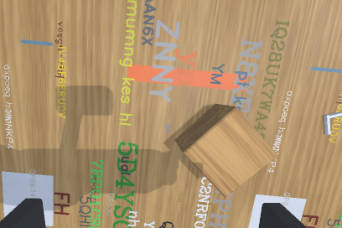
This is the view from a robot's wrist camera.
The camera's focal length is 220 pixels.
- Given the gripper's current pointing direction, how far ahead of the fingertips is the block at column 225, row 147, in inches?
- 3.0 inches from the fingertips.
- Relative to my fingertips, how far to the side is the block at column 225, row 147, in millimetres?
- I'd say 59 millimetres to the right.
